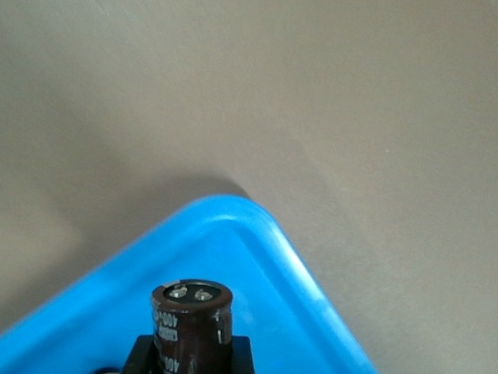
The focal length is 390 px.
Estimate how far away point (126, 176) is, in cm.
24.1
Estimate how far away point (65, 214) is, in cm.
24.4
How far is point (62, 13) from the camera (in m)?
0.22
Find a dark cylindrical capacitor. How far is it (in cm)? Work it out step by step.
Pixel: (191, 315)
Opposite edges: (158, 370), (230, 370)
Size in the image = 230 − 158 = 72 px
Actual size ≈ 2.5 cm
Distance from the camera = focal length × actual size ÷ size in the image = 390 × 2.5 ÷ 72 = 13.5 cm
